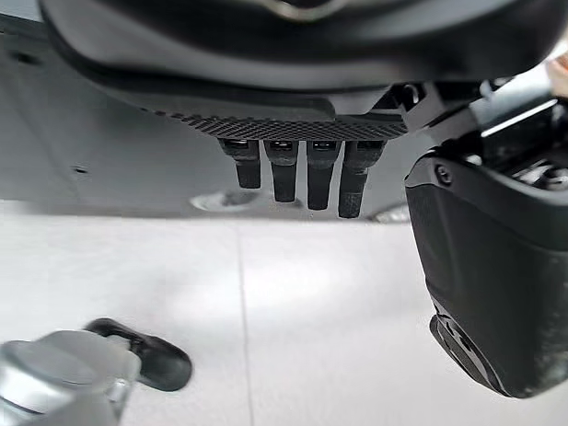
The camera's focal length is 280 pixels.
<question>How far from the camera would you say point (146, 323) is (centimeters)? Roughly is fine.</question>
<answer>47 cm.</answer>
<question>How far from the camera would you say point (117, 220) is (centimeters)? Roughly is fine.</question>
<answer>50 cm.</answer>
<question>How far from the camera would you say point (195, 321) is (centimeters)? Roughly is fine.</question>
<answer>50 cm.</answer>
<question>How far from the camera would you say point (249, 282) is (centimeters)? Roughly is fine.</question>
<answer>55 cm.</answer>
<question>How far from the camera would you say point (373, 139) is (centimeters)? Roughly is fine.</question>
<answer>10 cm.</answer>
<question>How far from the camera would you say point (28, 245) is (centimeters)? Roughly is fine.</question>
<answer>45 cm.</answer>
